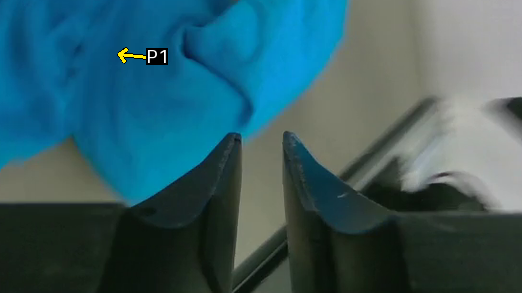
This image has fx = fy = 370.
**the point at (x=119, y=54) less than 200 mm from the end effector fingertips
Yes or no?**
Yes.

